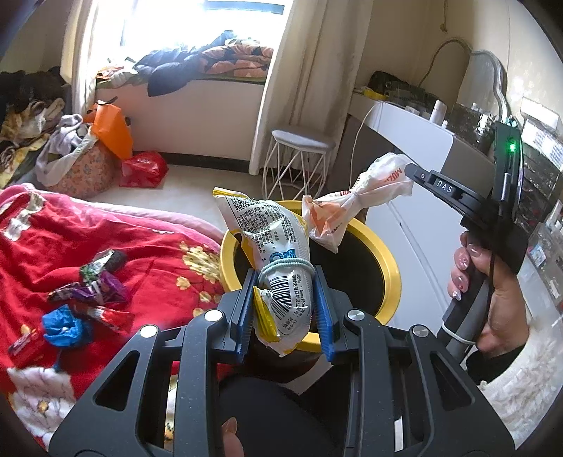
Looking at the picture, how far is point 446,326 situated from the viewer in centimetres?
14.4

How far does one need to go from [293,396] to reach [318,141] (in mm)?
1039

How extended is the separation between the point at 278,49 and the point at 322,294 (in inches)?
45.41

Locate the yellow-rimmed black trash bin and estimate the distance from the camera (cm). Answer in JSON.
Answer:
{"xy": [387, 271], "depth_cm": 30.7}

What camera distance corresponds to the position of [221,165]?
1481mm

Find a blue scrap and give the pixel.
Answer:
(65, 325)

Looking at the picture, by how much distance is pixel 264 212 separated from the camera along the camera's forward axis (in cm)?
12.3

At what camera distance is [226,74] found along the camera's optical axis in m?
1.07

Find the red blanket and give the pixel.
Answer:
(70, 229)

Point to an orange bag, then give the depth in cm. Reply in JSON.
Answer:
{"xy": [113, 130], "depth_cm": 96.2}

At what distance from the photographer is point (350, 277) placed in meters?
0.39

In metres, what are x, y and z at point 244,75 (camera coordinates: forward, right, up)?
(1.081, -0.222, 0.901)

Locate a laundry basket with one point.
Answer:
(77, 169)

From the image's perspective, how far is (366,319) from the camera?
73 millimetres

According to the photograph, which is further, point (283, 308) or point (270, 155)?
point (270, 155)

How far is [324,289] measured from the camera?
0.316 ft

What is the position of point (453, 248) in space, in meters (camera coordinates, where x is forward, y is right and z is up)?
(0.391, 0.406, -0.057)

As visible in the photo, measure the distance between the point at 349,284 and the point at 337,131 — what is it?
3.708 feet

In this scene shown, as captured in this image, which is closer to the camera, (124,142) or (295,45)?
(295,45)

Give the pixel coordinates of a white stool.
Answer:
(299,158)

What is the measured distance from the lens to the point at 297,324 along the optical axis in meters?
0.10

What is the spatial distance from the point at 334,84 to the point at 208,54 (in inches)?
31.57

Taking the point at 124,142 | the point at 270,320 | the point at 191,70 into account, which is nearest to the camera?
the point at 270,320
